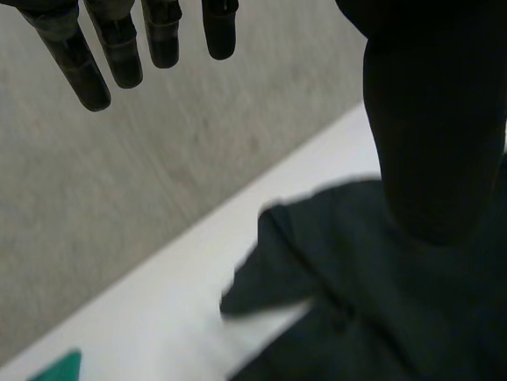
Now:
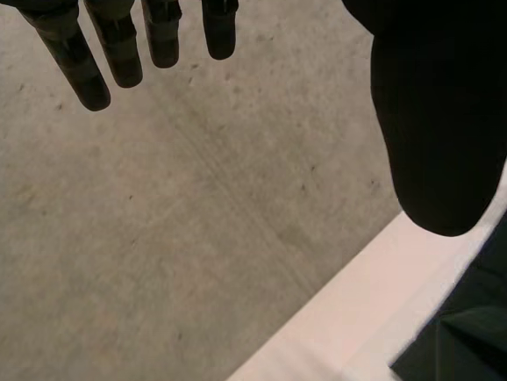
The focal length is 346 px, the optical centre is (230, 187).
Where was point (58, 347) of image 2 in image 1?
out of view
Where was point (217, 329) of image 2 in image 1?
[108, 244]
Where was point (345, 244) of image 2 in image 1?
[223, 188]
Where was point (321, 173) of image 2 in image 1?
[212, 127]
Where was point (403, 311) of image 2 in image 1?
[248, 230]
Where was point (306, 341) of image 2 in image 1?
[179, 254]
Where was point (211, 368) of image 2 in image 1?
[100, 275]
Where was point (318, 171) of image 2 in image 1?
[210, 125]
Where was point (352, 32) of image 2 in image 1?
[254, 12]
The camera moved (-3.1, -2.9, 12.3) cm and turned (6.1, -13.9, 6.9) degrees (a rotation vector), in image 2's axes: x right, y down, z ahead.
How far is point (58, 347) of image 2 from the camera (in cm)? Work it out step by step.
In image 1: out of view, so can't triangulate
Depth ≈ 49.1 cm
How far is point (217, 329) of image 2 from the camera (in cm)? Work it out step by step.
In image 1: (108, 244)
Lens distortion: small
Without the rotation = (108, 244) rotated by (-6.1, 13.9, -6.9) degrees = (204, 288)
Shift in y = 288 − 329 = -41 px
Pixels from centre = 288 − 187 = 101 px
Depth = (focal length × move down − pixels from centre × move ahead) / shift = (346 × (-2.9) − 101 × 12.3) / (-41) = (-1003.4 − 1242.3) / (-41) = -2245.7 / (-41) = 54.8 cm
